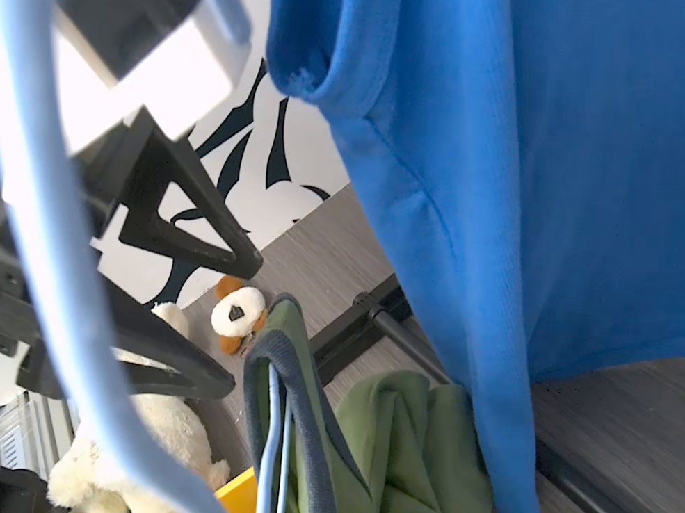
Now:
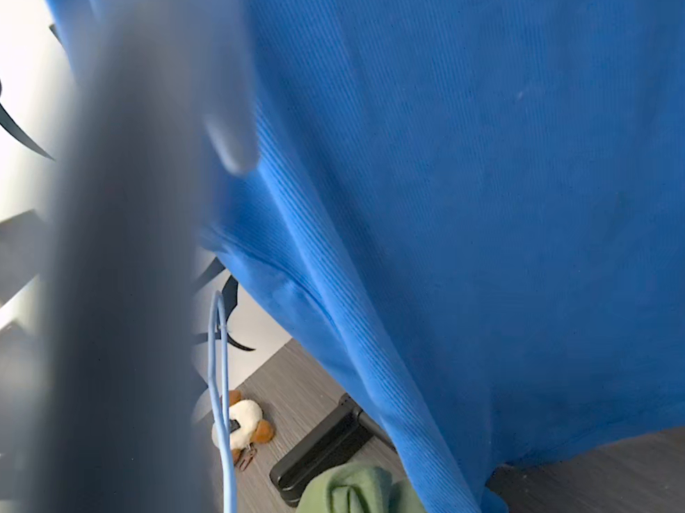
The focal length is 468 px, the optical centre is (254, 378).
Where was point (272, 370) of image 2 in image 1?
[274, 258]
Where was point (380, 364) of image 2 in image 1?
[501, 289]
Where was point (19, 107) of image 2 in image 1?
out of view
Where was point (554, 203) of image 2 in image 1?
[684, 140]
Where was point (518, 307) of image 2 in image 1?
[603, 239]
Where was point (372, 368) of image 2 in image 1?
[491, 292]
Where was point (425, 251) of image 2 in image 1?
[557, 175]
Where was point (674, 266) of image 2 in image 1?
out of view
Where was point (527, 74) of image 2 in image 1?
out of view
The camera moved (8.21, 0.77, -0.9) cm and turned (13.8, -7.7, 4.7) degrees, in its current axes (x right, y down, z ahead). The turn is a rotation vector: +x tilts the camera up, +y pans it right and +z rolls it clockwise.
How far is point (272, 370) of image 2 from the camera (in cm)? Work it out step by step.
In image 1: (274, 258)
Lens distortion: small, but non-square pixels can throw off triangulation
Estimated depth ≈ 67.4 cm
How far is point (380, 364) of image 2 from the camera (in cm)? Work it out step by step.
In image 1: (501, 289)
Lens distortion: small
Without the rotation = (501, 289) rotated by (-13.8, 7.7, -4.7) degrees = (577, 376)
Shift in x = 577 − 380 = 197 px
Pixels from centre = 577 − 254 = 323 px
Depth = (focal length × move right − pixels from centre × move ahead) ÷ shift = (468 × 8.21 − 323 × (-0.9)) ÷ 197 = (3842.28 − (-290.7)) ÷ 197 = 4132.98 ÷ 197 = 21.0 cm
